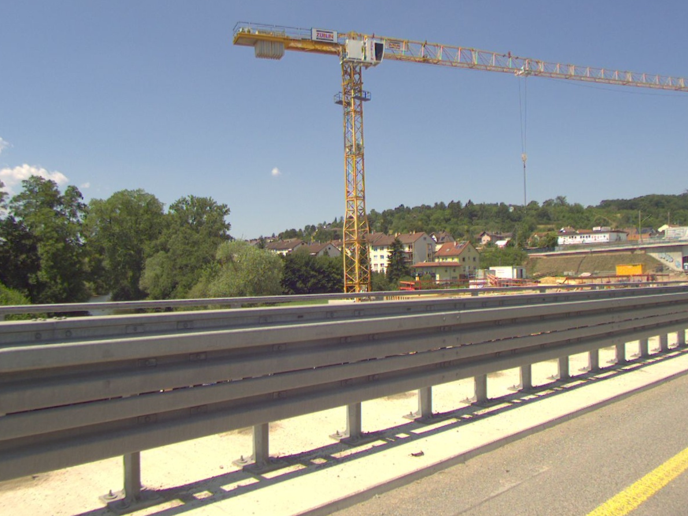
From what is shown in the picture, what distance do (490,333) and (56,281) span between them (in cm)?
6532

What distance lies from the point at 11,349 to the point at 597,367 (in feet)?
99.3

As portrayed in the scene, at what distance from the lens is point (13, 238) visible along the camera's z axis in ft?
206

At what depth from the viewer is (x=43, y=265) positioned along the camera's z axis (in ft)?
202

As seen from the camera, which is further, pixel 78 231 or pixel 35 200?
pixel 78 231

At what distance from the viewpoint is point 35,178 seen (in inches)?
2593

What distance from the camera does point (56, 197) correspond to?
212ft

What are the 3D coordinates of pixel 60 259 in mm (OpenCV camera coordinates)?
(-32734, 190, 63379)

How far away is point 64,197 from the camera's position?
70.5 m

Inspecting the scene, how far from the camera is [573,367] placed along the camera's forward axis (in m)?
8.41

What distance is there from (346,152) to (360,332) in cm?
5939

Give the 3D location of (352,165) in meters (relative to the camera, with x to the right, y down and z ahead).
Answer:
(0.84, -9.57, 62.35)

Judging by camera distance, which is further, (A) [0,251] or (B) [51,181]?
(B) [51,181]

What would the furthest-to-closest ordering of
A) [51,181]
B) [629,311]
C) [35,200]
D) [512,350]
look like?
[51,181] → [35,200] → [629,311] → [512,350]

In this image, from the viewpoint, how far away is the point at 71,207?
67.7 m

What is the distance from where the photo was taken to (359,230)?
63.6 meters

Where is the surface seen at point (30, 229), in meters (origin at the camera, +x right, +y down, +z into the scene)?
(-36.83, -3.23, 64.32)

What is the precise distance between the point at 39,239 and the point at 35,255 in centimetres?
246

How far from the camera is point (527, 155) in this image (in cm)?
7288

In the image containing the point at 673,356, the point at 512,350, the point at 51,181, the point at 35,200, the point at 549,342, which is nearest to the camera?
the point at 512,350

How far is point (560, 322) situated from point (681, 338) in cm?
587

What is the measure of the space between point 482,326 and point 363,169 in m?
57.8

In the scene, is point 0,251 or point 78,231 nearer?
point 0,251
